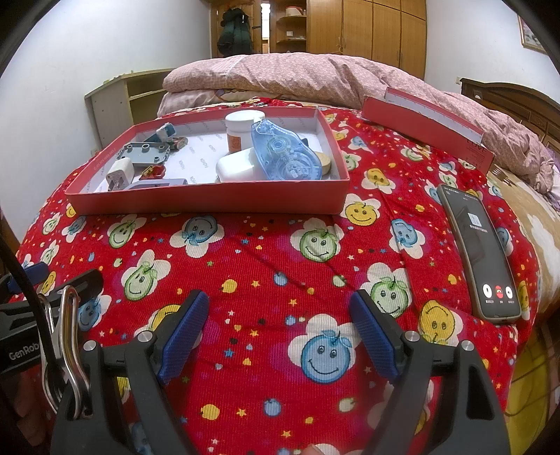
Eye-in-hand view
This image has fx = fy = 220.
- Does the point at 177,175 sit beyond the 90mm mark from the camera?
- yes
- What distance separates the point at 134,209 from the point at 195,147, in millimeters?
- 121mm
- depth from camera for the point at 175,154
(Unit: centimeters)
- 22.6cm
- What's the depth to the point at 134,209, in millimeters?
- 154mm
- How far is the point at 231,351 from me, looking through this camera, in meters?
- 0.096m
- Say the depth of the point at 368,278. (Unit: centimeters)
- 12.4cm
